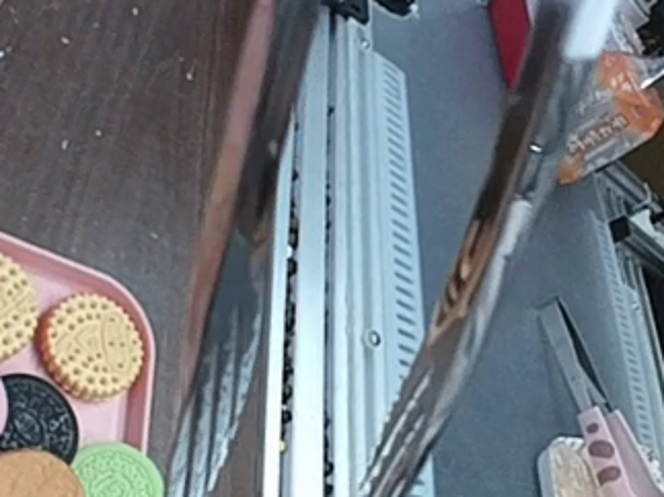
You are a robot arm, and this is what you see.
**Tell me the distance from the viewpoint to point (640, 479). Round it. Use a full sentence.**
From the viewpoint of this photo, point (640, 479) is 51 centimeters away.

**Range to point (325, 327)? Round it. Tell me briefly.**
The depth of point (325, 327) is 42 centimeters.

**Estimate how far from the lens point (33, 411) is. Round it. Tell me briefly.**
The z-distance from the camera to point (33, 411) is 26 centimeters.

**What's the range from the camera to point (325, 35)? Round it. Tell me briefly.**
The photo places point (325, 35) at a depth of 55 centimeters.

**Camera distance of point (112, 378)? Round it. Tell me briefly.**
Point (112, 378) sits 29 centimeters from the camera.

